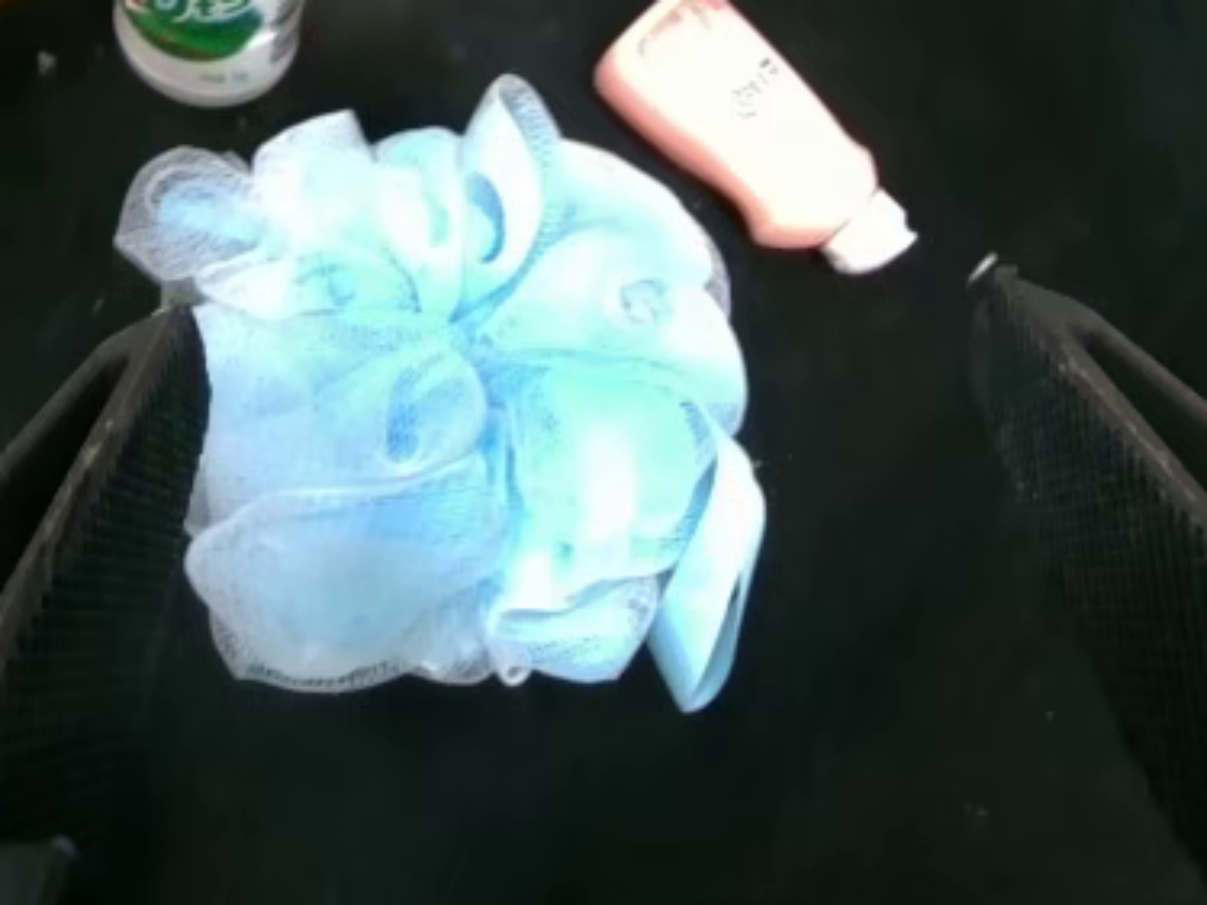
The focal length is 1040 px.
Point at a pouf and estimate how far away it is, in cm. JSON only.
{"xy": [458, 429], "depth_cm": 19.6}
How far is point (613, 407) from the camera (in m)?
0.207
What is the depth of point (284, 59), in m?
0.304
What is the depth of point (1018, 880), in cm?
30.4
